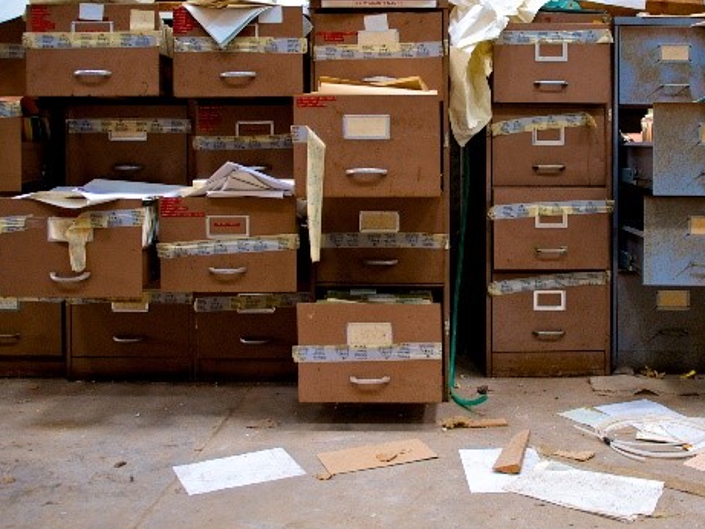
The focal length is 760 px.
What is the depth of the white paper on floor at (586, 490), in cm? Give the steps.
Edge pixels: (511, 482), (658, 505)
Actual size ~ 37.3 cm
Apparent size = sqrt((658 - 511)**2 + (505 - 482)**2) = 149 px
Distance from the camera = focal length * actual size / apparent size = 760 * 37.3 / 149 = 190.3 cm
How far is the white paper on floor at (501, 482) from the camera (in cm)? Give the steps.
Edge pixels: (461, 463), (540, 461)
Actual size ~ 21.3 cm
Apparent size = sqrt((540 - 461)**2 + (463 - 461)**2) = 79 px
Distance from the camera = focal length * actual size / apparent size = 760 * 21.3 / 79 = 204.9 cm
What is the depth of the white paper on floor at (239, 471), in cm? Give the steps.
Edge pixels: (179, 481), (294, 460)
Actual size ~ 31.6 cm
Apparent size = sqrt((294 - 179)**2 + (481 - 460)**2) = 117 px
Distance from the camera = focal length * actual size / apparent size = 760 * 31.6 / 117 = 205.3 cm
